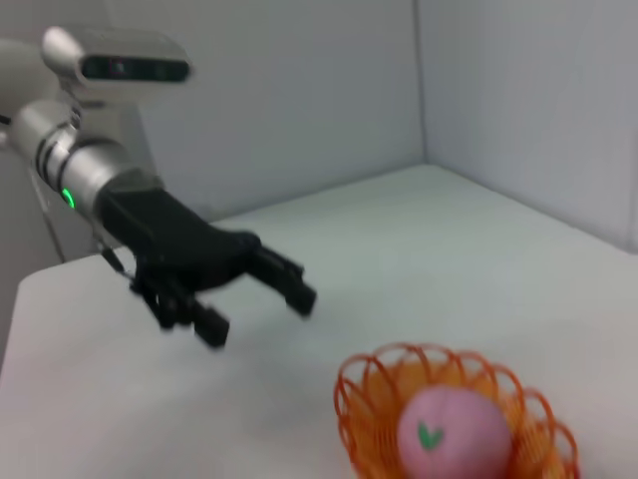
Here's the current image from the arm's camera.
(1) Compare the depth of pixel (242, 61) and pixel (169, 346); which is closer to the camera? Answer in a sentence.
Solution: Pretty sure it's pixel (169, 346).
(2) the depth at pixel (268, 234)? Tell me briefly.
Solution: Roughly 76.6 cm.
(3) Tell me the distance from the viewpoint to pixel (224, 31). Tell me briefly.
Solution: 75.4 cm or so.
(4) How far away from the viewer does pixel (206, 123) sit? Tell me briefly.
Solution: Approximately 78.9 cm.
